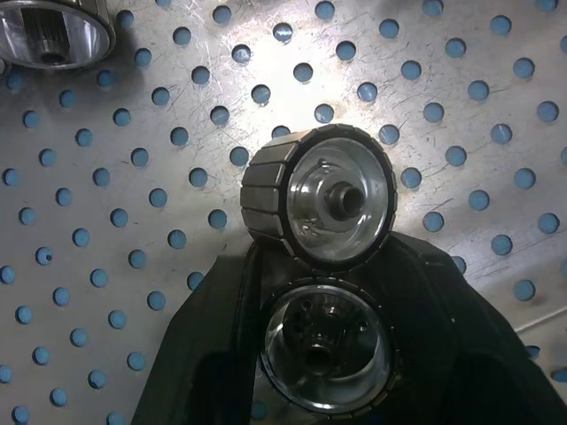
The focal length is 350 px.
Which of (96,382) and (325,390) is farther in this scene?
(96,382)

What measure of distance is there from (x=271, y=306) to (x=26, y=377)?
9.3 cm

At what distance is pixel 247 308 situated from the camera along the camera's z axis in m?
0.08

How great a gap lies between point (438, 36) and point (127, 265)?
126 millimetres

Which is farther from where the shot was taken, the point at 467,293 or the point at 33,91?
the point at 33,91

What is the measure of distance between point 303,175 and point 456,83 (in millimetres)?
63

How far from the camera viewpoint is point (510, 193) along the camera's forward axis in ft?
0.35

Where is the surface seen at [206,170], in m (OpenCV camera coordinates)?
(-0.025, -0.014, 0.115)

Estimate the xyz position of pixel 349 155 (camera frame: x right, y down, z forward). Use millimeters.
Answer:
(18, -16, 94)

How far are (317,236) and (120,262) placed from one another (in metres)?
0.07

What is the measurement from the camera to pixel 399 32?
11.3 cm

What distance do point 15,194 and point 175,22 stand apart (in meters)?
0.08

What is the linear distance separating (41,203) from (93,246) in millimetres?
24

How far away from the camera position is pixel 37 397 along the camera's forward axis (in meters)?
0.12

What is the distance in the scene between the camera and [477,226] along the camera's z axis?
108mm

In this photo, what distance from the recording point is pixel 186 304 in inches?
2.87

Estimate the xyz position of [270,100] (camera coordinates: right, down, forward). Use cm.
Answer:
(-0.4, -3.7, 11.5)

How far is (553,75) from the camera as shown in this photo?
0.11m

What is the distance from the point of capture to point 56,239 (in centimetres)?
11.7

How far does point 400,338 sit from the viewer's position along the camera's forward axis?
0.283 ft

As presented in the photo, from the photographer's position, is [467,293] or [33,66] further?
[33,66]
